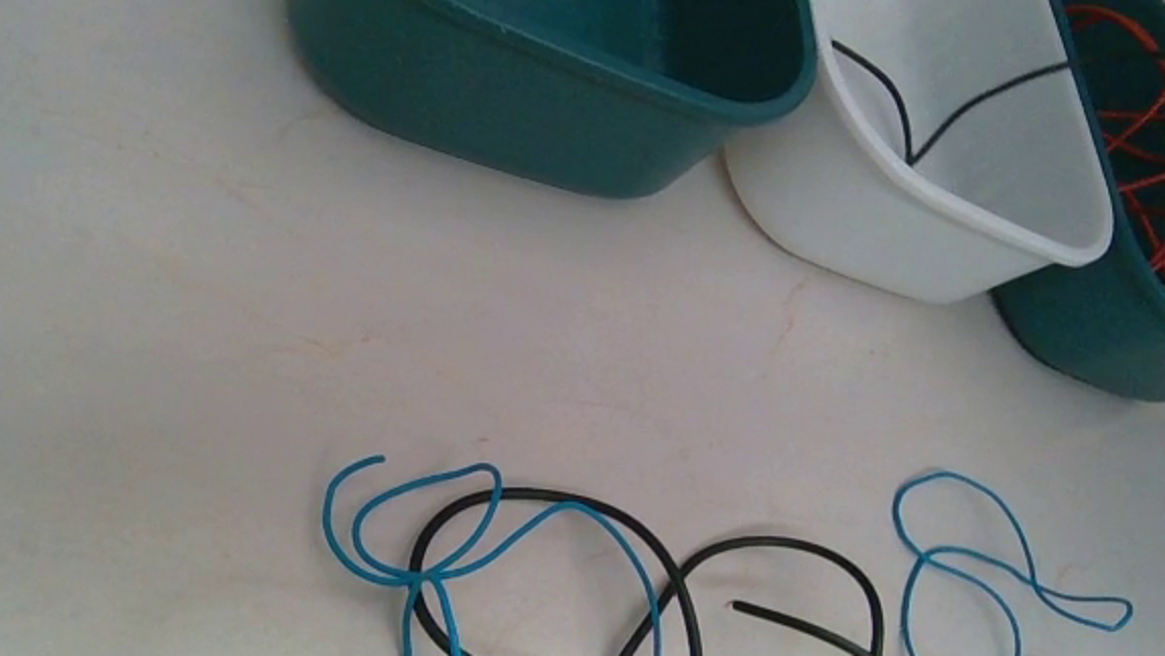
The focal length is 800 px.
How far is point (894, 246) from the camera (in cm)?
29.1
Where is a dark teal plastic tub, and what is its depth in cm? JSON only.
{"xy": [577, 66], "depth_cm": 20.3}
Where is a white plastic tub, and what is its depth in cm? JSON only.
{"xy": [1007, 198], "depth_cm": 36.0}
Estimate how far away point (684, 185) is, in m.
0.301
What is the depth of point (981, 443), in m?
0.336
